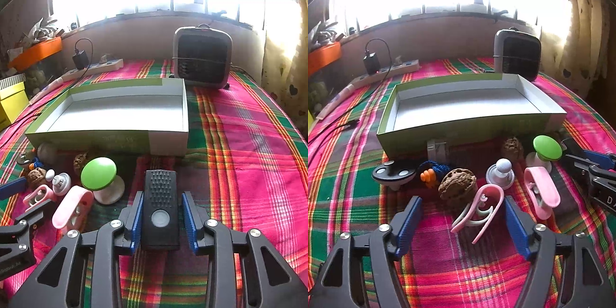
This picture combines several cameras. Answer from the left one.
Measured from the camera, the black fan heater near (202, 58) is 22 centimeters away.
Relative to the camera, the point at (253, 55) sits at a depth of 41 centimeters.
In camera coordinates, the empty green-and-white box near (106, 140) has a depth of 15 centimeters.
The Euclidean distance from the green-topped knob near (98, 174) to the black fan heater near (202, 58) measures 26 centimeters.
